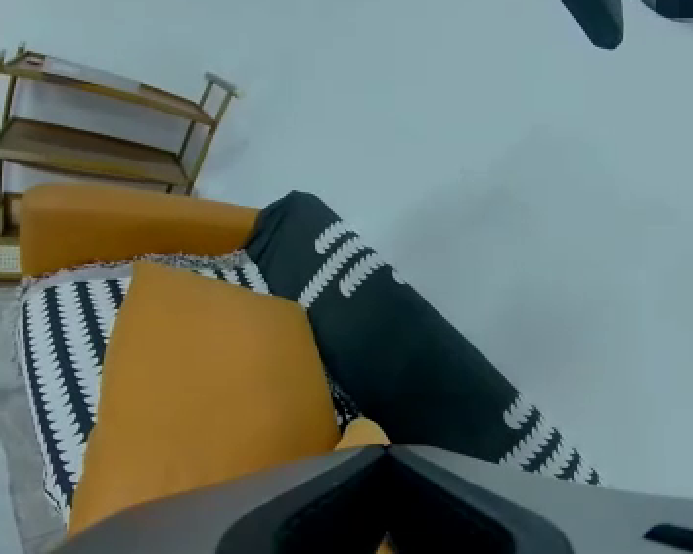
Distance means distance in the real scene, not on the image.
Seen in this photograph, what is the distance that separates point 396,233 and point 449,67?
43.1cm

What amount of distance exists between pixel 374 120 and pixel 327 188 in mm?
225

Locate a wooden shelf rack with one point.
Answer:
(91, 124)

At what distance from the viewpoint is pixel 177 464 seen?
276 millimetres

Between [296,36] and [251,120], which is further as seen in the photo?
[251,120]

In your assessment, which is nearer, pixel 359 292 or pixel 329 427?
pixel 329 427

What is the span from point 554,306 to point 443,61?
62.7cm

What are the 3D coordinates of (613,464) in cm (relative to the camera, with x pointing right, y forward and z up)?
(54.4, 39.3, -39.2)

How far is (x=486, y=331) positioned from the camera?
0.576 meters

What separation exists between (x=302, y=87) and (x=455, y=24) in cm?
50.0

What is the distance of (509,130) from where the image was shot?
1.755 ft

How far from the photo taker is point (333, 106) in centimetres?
81.0

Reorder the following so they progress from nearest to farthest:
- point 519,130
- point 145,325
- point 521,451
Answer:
point 145,325
point 521,451
point 519,130

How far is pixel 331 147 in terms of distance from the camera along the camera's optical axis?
2.676 feet

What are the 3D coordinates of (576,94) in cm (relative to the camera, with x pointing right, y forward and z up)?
(45.3, 44.6, 38.8)

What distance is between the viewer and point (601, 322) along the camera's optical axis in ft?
1.427

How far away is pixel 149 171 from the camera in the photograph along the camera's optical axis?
91.4 cm

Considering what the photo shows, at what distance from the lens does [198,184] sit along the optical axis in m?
1.177
